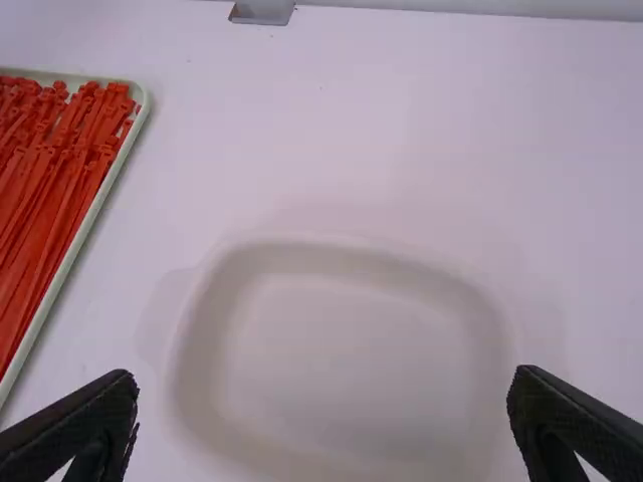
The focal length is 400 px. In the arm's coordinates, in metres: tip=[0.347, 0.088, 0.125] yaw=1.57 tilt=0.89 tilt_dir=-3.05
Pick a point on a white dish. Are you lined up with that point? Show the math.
White dish: at (342, 342)
Where the gripper would land if it went straight down: (357, 410)
Offset right in the image ~ -0.009 m
Offset up in the image ~ 0.040 m
Image right, in the arm's axes = (cos(yaw), sin(yaw)) = (cos(1.57), sin(1.57)) = (0.001, 1.000)
Image up, in the arm's axes = (-sin(yaw), cos(yaw)) = (-1.000, 0.001)
Move = offset right * image right + offset up * image up = -0.009 * (0.001, 1.000) + 0.040 * (-1.000, 0.001) = (-0.040, -0.009) m
New position = tip + move = (0.347, 0.088) + (-0.040, -0.009) = (0.307, 0.079) m
Distance to move = sqrt((-0.040)**2 + (-0.009)**2) = 0.041 m
Lined up (within 0.02 m)? 0.041 >= 0.02, so no
